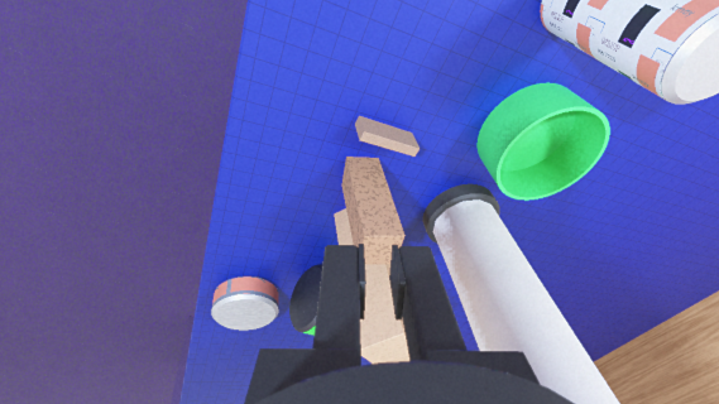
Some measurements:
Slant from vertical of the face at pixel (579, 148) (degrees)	1 degree
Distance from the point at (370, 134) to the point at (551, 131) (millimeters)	200 millimetres
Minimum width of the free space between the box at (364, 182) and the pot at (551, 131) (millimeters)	104 millimetres
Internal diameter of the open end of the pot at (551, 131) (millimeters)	98 millimetres
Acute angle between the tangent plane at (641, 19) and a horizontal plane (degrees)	90 degrees
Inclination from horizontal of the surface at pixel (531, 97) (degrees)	88 degrees
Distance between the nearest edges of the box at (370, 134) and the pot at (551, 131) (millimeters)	71 millimetres
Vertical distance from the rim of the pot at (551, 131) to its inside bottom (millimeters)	44 millimetres
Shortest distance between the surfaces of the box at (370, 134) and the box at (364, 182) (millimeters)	28 millimetres
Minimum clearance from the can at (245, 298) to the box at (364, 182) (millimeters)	182 millimetres
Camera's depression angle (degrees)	46 degrees
